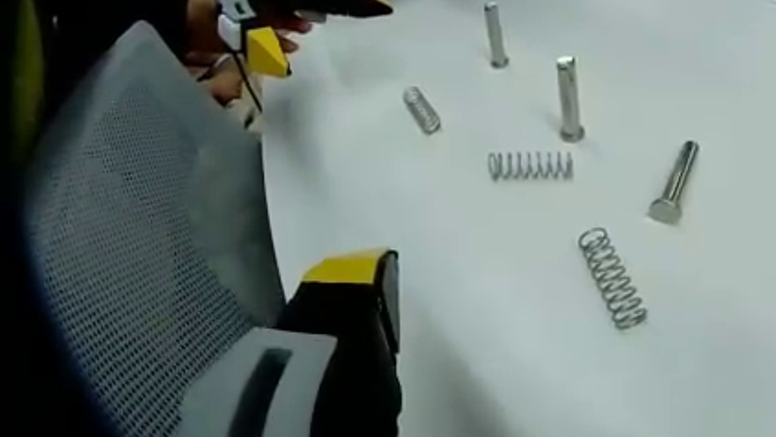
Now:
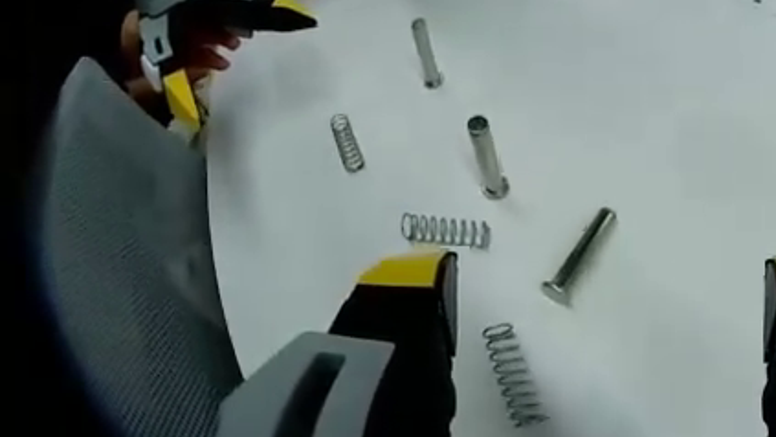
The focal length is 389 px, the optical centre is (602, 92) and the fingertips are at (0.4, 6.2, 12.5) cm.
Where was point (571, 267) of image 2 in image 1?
[679, 185]
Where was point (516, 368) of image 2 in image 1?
[615, 271]
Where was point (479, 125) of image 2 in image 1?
[568, 63]
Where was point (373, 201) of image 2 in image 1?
[454, 152]
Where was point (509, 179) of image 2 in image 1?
[582, 127]
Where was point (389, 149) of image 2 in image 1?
[465, 114]
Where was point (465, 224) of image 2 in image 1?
[550, 158]
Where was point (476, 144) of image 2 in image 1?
[561, 84]
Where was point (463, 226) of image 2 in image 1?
[548, 160]
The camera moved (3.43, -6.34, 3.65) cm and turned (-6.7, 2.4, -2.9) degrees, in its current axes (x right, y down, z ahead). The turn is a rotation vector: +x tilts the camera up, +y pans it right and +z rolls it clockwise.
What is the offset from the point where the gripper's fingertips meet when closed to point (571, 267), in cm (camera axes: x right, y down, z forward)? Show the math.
Same point in image 1: (679, 185)
Lens distortion: too large to triangulate
Depth: about 18.8 cm
Right of the camera: about -1.6 cm
Down from the camera: about 9.1 cm
From the fingertips = (right, down, depth) - fingertips = (-1.6, 9.1, 18.8) - (0.4, 6.2, 12.5) = (-2.0, 2.9, 6.3) cm
Would closing now pinch that exact spot? no
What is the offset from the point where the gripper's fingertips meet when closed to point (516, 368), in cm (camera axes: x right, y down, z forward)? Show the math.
Same point in image 1: (615, 271)
Lens distortion: too large to triangulate
Depth: about 15.0 cm
Right of the camera: about -4.2 cm
Down from the camera: about 13.3 cm
From the fingertips = (right, down, depth) - fingertips = (-4.2, 13.3, 15.0) - (0.4, 6.2, 12.5) = (-4.6, 7.1, 2.5) cm
Would closing now pinch that exact spot? no
